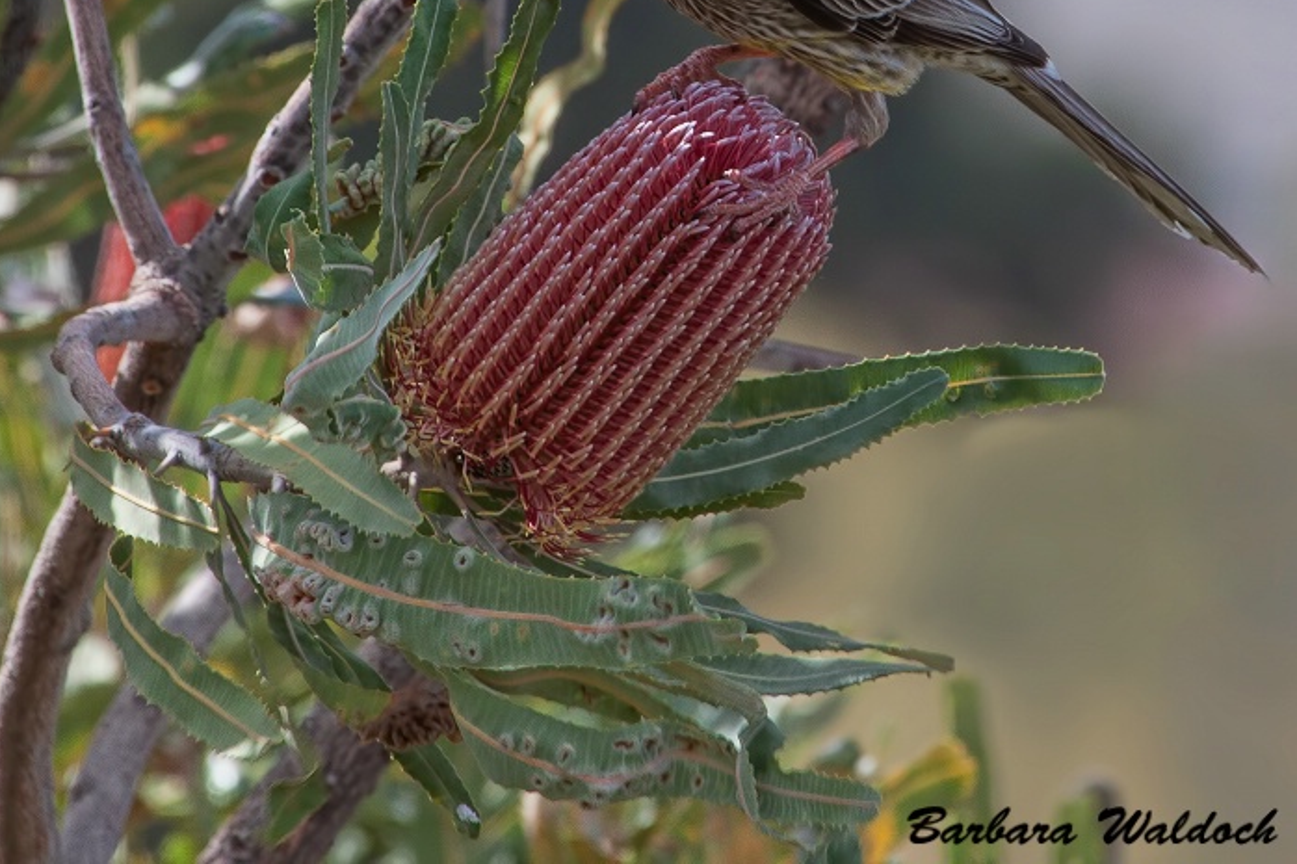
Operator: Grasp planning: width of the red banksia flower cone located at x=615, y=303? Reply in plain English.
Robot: Measured across, the red banksia flower cone located at x=615, y=303 comes to 6.3 cm.
